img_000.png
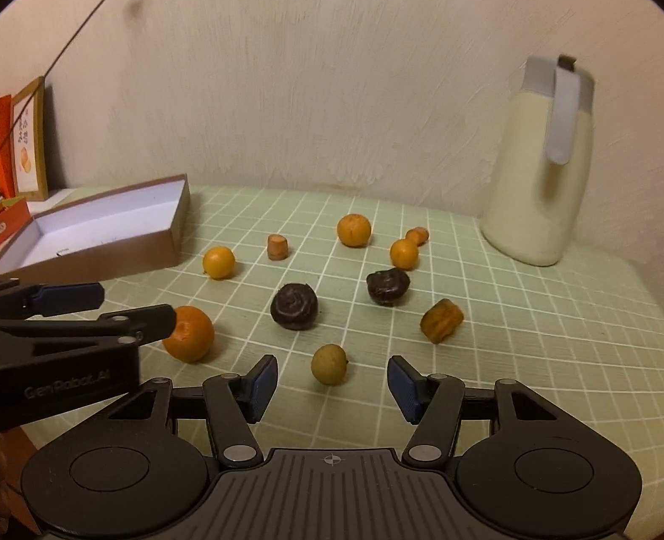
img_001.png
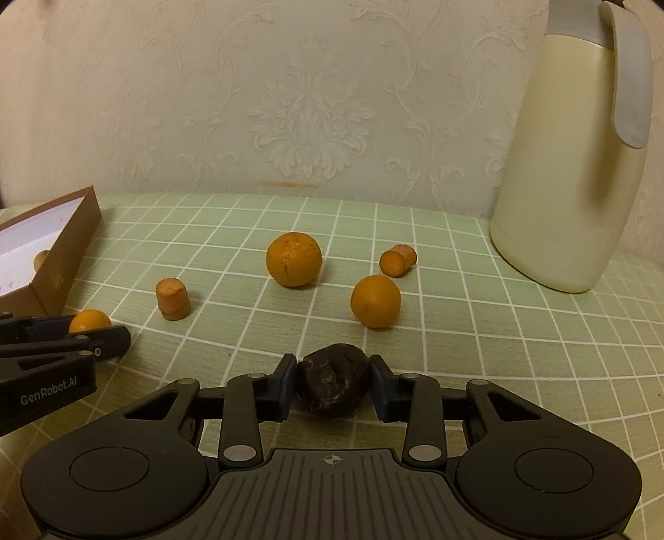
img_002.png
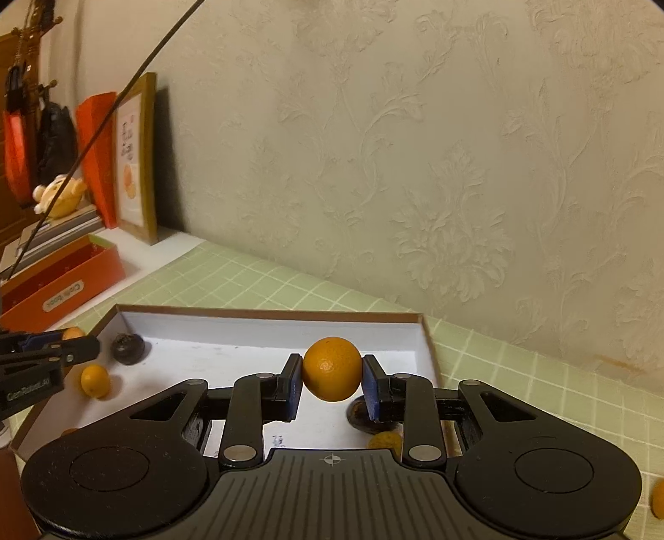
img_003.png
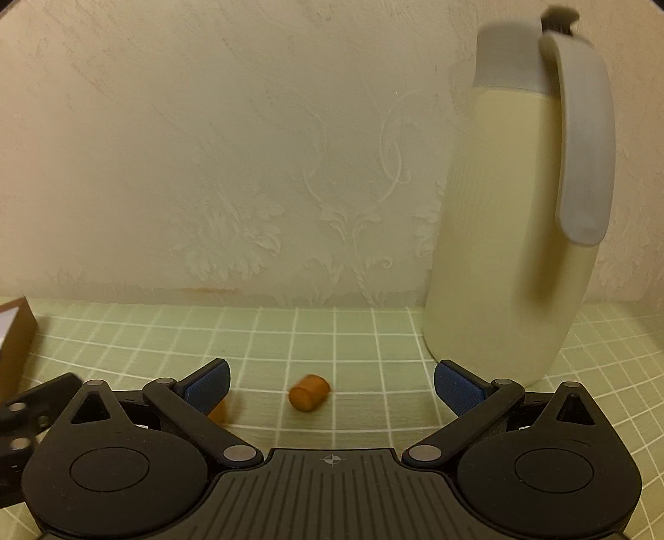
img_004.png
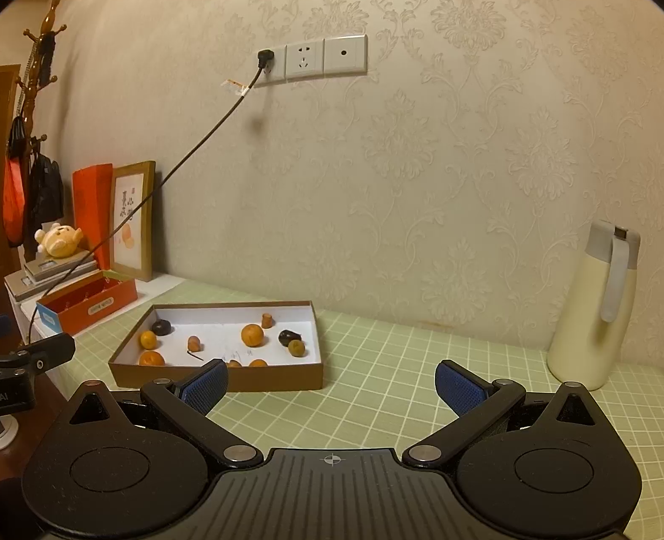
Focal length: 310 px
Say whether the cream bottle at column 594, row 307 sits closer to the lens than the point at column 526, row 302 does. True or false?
true

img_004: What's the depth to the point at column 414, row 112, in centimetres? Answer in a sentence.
The range from the camera to the point at column 414, row 112 is 51.6 centimeters.

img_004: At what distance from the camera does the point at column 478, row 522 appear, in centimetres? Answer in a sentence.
The picture puts the point at column 478, row 522 at a depth of 3.4 centimeters.

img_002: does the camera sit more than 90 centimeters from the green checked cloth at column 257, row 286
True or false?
false

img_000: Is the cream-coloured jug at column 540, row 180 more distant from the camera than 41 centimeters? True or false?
false

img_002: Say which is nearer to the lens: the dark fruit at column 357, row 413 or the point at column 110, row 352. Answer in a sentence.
Between the dark fruit at column 357, row 413 and the point at column 110, row 352, the lens is nearest to the dark fruit at column 357, row 413.

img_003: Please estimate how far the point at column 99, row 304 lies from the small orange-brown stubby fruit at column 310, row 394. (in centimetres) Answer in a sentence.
The vector from the point at column 99, row 304 to the small orange-brown stubby fruit at column 310, row 394 has a length of 30.2 centimeters.

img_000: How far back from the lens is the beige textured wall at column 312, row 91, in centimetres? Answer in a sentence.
The beige textured wall at column 312, row 91 appears at a camera distance of 44.3 centimeters.

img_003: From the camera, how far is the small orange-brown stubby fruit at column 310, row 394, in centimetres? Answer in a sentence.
The distance from the camera to the small orange-brown stubby fruit at column 310, row 394 is 20.8 centimeters.

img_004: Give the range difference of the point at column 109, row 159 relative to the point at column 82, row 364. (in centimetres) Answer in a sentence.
The distance from the camera to the point at column 109, row 159 exceeds that to the point at column 82, row 364 by 48.0 centimeters.

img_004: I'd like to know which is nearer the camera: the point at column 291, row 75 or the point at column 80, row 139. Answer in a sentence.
Comparing the point at column 291, row 75 with the point at column 80, row 139, the nearer to the camera is the point at column 291, row 75.

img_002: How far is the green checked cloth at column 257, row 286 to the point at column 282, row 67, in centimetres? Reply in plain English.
Straight-line distance, the green checked cloth at column 257, row 286 to the point at column 282, row 67: 28.9 centimeters.

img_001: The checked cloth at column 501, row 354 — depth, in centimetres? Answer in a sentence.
The checked cloth at column 501, row 354 has a depth from the camera of 18.5 centimeters.

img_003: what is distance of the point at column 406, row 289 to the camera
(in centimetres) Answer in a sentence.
Seen from the camera, the point at column 406, row 289 lies at a depth of 33.9 centimeters.

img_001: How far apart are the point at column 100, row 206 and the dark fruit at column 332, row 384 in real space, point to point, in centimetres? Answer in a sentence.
The dark fruit at column 332, row 384 lies at a distance from the point at column 100, row 206 of about 43.0 centimeters.

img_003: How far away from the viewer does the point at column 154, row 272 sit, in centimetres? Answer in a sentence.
The estimated depth of the point at column 154, row 272 from the camera is 33.3 centimeters.

